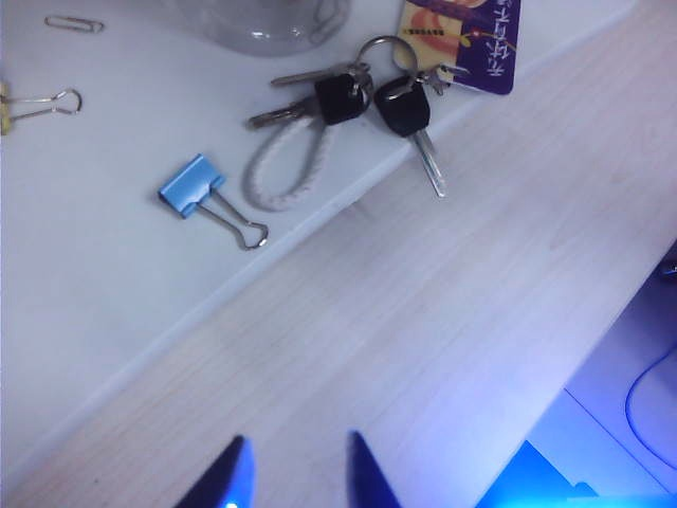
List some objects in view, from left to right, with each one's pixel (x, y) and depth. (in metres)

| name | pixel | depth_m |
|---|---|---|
| silver paper clip | [6, 121] | 0.211 |
| silver paper clip | [62, 22] | 0.236 |
| blue binder clip | [188, 191] | 0.208 |
| clear container | [261, 28] | 0.252 |
| key ring with keys | [413, 69] | 0.252 |
| purple and yellow card | [479, 37] | 0.271 |

